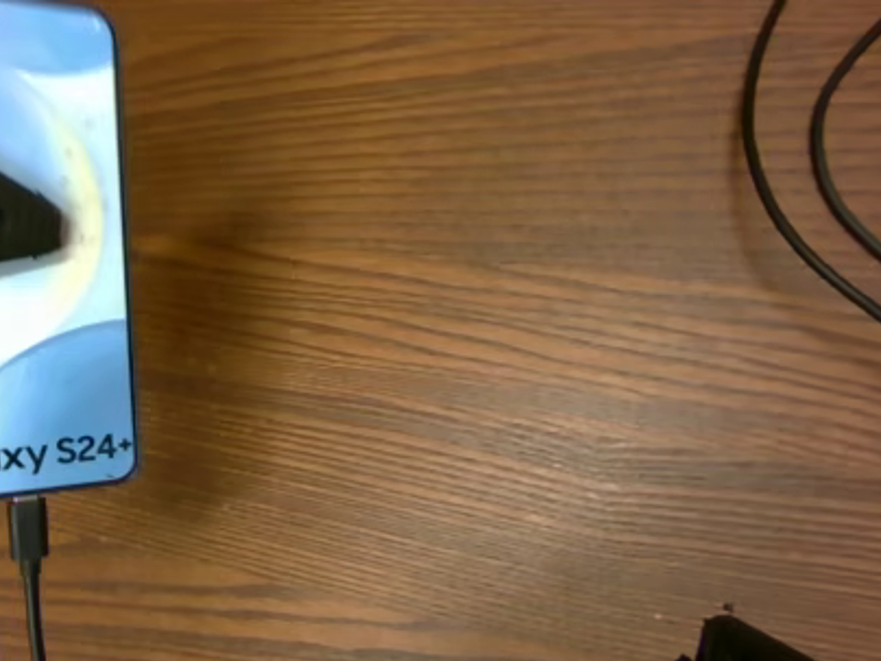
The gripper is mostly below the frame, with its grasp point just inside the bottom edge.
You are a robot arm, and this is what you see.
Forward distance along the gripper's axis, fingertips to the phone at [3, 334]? About 13.6 cm along the axis.
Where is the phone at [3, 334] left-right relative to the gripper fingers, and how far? 11.1 cm left or so.
